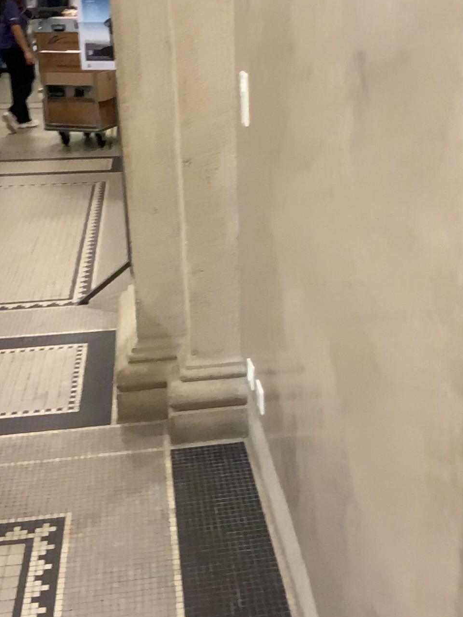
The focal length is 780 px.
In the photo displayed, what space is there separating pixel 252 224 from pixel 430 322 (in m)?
1.39

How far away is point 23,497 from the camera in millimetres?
2440

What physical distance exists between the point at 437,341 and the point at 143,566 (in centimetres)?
154

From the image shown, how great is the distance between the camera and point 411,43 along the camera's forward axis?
82 centimetres

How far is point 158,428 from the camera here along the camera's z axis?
276cm

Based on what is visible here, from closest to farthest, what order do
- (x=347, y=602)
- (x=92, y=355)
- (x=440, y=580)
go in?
(x=440, y=580), (x=347, y=602), (x=92, y=355)

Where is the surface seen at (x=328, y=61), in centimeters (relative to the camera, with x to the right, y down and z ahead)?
(15, -39, 121)

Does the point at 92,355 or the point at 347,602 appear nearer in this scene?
the point at 347,602

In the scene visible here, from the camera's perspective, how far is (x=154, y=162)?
2532 millimetres

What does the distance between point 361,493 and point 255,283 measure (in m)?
1.07

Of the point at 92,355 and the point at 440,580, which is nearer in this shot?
the point at 440,580

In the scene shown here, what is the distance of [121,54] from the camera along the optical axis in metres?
2.45

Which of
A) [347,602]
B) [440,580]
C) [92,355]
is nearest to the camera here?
[440,580]

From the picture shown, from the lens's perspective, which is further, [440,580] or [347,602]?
[347,602]

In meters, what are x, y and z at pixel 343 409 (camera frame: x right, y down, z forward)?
(0.19, 0.17, 1.29)

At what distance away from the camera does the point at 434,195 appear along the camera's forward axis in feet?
2.58

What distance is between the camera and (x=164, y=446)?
8.74ft

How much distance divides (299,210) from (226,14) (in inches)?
38.2

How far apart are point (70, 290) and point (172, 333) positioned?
147 centimetres

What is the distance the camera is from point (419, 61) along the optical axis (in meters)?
0.80

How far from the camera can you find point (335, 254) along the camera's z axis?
125 centimetres

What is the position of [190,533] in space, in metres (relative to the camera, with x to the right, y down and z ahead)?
(-0.12, 0.64, 2.24)

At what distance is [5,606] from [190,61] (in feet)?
5.17
